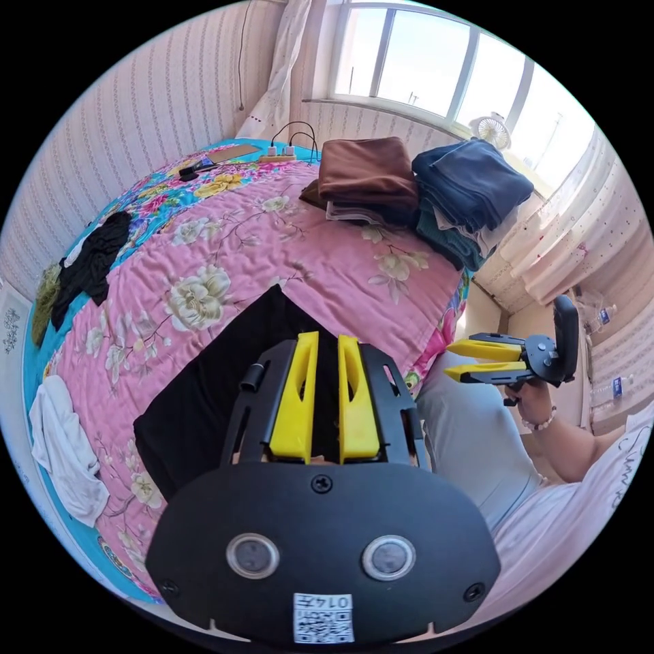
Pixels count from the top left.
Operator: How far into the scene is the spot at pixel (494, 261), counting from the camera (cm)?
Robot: 108.4cm
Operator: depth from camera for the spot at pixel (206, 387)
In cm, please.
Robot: 27.7cm
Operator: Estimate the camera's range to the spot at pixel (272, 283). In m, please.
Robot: 0.399m
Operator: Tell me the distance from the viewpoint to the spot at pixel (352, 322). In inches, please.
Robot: 14.8in
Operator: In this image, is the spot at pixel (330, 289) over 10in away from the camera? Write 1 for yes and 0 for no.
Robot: 1
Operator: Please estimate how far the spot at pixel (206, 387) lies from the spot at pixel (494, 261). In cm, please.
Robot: 180.3cm
